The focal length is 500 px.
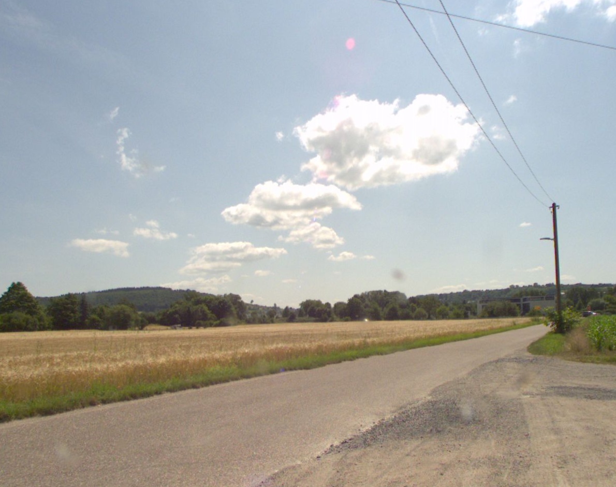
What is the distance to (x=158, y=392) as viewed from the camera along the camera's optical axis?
9540 millimetres

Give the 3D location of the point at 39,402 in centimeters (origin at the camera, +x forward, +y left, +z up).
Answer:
(777, 441, -256)

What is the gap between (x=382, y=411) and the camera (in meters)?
7.85

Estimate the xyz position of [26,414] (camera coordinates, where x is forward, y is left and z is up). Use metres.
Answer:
(7.22, 4.30, -2.56)

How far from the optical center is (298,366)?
562 inches

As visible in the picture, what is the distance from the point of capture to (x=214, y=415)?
7.28m

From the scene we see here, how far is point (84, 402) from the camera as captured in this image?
815 centimetres

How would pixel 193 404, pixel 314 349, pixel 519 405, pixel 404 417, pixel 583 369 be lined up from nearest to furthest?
1. pixel 404 417
2. pixel 519 405
3. pixel 193 404
4. pixel 583 369
5. pixel 314 349

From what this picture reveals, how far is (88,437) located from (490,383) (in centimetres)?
818

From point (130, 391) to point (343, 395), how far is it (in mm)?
4024

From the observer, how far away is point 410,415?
7.27 m

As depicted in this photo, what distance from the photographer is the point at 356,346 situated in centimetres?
2115

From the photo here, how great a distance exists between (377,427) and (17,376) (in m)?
6.94

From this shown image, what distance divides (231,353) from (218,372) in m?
2.50

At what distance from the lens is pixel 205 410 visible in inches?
304

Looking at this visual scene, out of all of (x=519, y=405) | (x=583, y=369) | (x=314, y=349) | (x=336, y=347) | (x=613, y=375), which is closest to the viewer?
(x=519, y=405)

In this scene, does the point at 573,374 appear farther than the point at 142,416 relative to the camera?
Yes

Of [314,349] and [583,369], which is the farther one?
[314,349]

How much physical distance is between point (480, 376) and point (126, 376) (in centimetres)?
830

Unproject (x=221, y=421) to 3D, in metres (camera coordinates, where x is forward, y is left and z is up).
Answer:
(6.84, 1.24, -2.50)

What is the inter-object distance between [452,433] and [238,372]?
7.18 metres

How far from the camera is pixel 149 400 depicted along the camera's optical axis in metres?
8.93

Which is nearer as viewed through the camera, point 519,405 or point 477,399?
point 519,405
